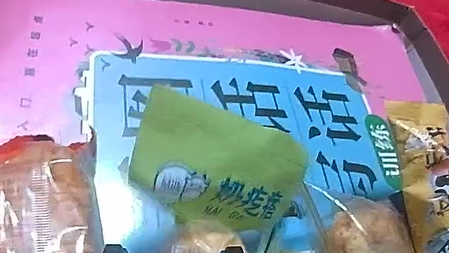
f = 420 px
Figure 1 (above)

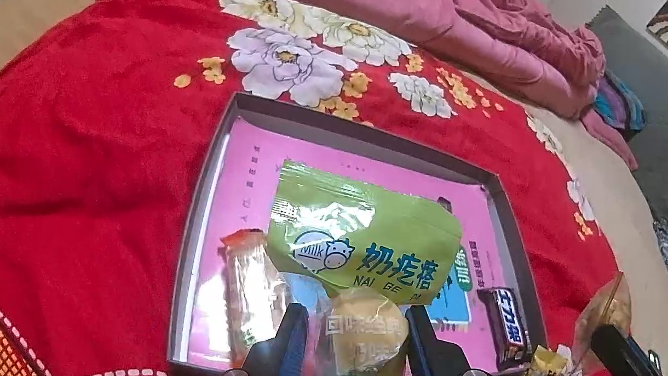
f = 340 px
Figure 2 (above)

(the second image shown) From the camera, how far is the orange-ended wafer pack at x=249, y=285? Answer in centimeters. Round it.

19cm

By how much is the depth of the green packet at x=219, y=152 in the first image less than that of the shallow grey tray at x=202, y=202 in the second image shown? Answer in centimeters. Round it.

8cm

